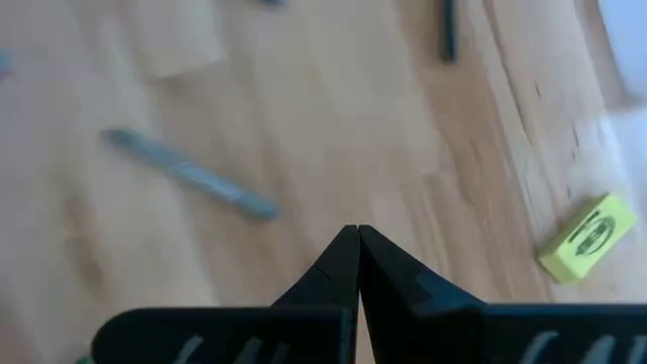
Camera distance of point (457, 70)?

Looks like 164 millimeters.

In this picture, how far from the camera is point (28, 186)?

Looks like 154 millimeters.

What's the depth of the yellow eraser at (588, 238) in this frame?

About 165 millimeters from the camera.

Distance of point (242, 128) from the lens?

Roughly 159 millimeters.

